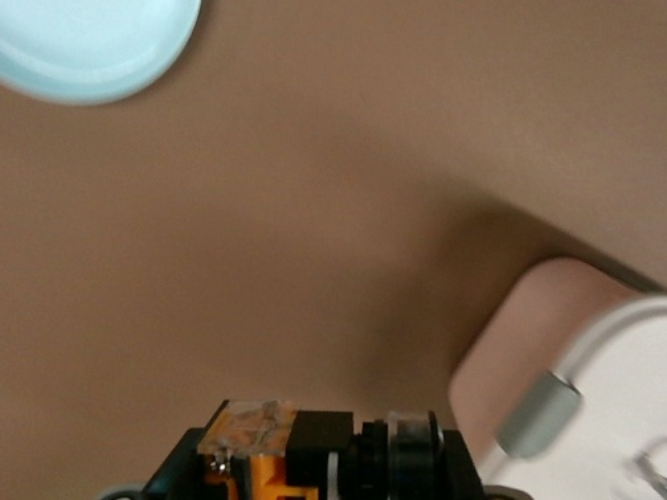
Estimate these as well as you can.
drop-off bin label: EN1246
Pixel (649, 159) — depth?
About 44.1 cm

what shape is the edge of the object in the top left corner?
rounded, like a circle

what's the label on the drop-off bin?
the drop-off bin label is EN1246.

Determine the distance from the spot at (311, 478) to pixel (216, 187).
About 32.3 cm

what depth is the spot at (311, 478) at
About 12.5 cm

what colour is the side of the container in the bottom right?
dusty pink

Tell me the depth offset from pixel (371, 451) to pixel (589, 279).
About 26.6 cm

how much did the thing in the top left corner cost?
i can't tell its price from a photo.

